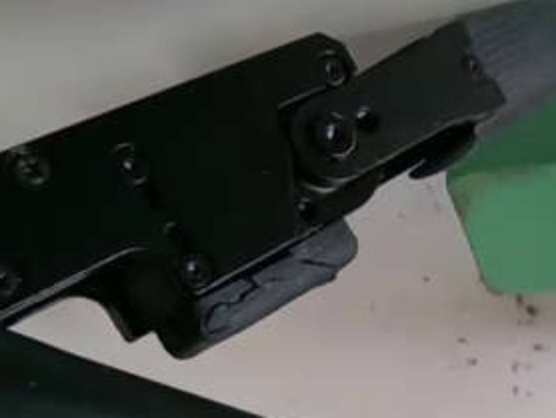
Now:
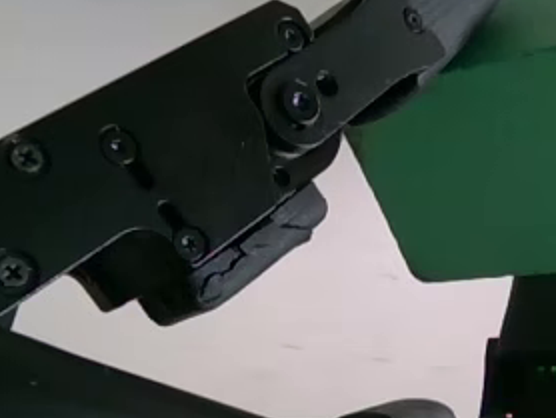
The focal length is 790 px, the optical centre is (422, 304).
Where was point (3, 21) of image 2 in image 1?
[256, 368]
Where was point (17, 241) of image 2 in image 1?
on the gripper
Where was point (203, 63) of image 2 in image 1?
on the gripper
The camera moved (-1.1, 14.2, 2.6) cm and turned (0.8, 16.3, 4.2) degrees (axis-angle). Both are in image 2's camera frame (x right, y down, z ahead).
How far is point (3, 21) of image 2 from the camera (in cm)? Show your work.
In image 1: (256, 368)
Lens distortion: too large to triangulate
Estimated depth: about 27.8 cm
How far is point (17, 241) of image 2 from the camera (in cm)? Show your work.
In image 1: it moves with the camera, so can't triangulate
Estimated depth: about 7.3 cm
